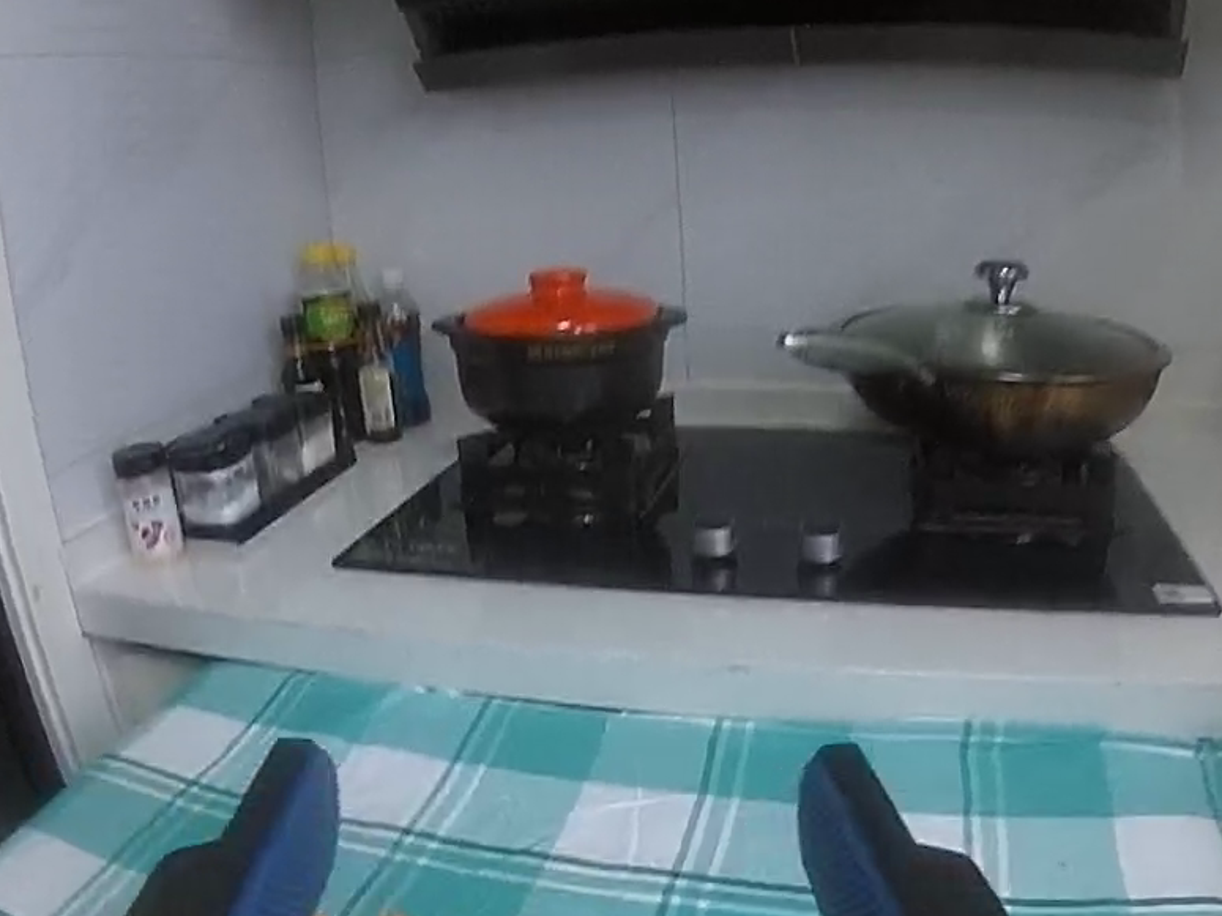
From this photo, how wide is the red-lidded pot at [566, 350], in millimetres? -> 206 millimetres
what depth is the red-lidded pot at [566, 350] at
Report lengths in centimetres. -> 87.3 centimetres
